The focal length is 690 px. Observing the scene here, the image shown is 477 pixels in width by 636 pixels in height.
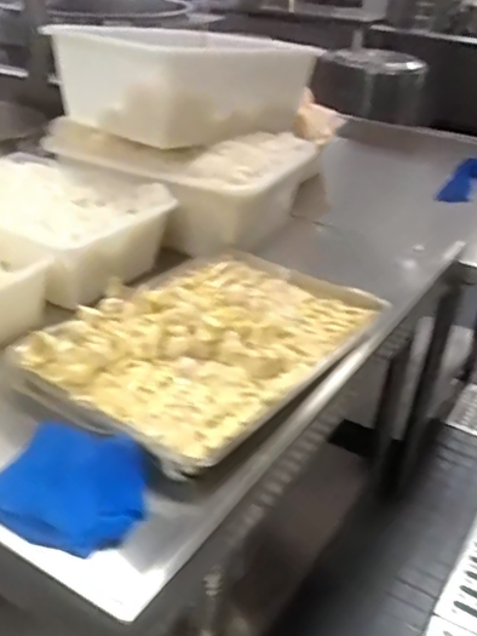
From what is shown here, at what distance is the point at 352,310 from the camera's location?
1270mm

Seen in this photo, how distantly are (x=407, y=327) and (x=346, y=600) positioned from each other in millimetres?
683

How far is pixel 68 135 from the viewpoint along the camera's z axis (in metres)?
1.47

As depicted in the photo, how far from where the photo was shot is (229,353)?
1.08m

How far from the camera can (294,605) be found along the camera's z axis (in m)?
1.61

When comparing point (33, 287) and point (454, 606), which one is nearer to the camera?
point (33, 287)

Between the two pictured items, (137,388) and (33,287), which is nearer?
(137,388)

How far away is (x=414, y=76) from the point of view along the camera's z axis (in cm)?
276.1

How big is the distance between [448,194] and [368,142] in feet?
1.17

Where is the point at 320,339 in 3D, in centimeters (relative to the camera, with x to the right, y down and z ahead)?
(13.8, 3.8, 118.8)

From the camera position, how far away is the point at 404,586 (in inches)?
68.41

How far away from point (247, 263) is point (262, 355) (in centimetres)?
34.3

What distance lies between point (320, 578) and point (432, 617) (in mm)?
285

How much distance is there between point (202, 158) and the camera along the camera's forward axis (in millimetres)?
1408

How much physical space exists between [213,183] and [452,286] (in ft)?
2.25

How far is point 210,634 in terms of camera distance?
129.2cm

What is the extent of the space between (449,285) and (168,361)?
0.90 meters

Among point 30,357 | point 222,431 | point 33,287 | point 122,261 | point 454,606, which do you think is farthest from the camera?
point 454,606

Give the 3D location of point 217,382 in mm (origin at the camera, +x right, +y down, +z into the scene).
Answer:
(-33, 97, 1037)

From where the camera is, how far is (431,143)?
6.955ft

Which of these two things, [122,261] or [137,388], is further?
[122,261]

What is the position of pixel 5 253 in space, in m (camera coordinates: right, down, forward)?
(-0.414, -0.114, 1.212)

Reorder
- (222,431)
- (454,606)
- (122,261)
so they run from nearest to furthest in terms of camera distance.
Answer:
(222,431), (122,261), (454,606)
